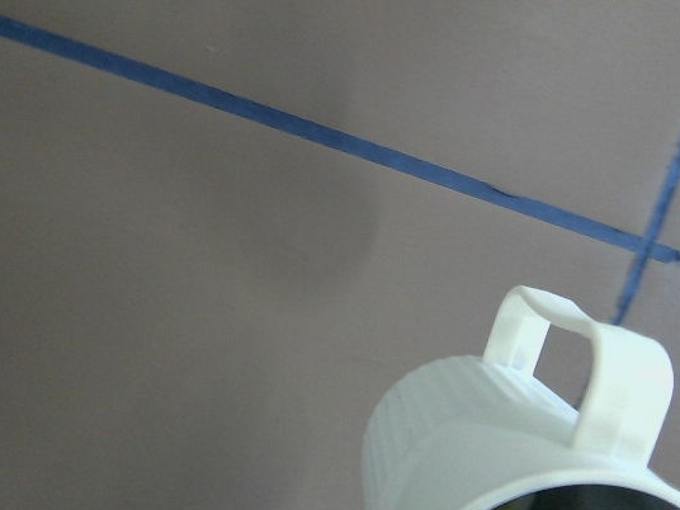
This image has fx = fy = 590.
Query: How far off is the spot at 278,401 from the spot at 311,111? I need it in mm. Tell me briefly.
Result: Approximately 163 mm.
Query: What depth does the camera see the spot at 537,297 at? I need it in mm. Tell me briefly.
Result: I'd estimate 223 mm.
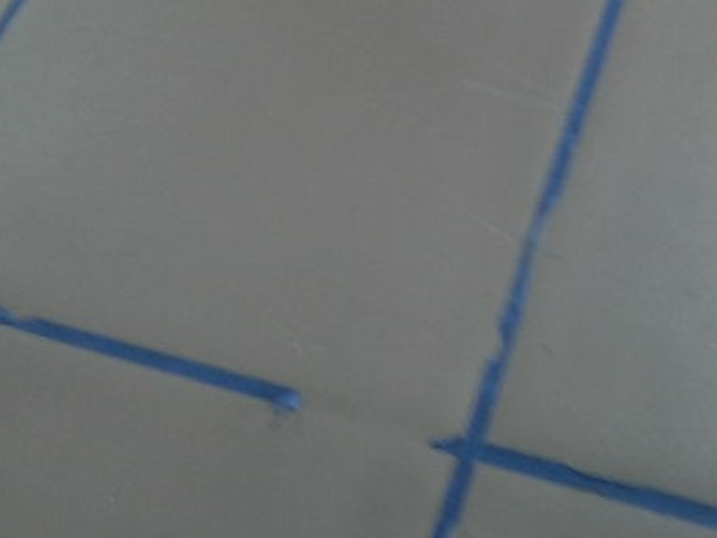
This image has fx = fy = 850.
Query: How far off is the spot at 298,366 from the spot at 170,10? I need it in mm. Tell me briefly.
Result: Approximately 277 mm.
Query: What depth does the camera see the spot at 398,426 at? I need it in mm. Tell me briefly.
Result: I'd estimate 395 mm.
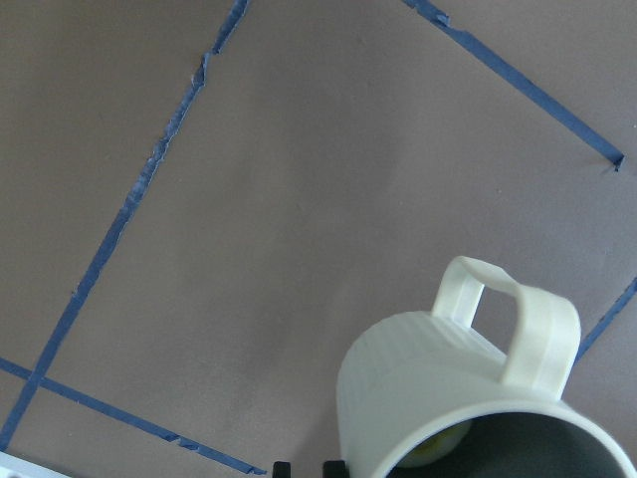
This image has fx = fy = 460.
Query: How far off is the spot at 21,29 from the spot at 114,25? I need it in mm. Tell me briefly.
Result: Approximately 59 mm.
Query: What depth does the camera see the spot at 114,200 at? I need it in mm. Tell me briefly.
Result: I'd estimate 336 mm.
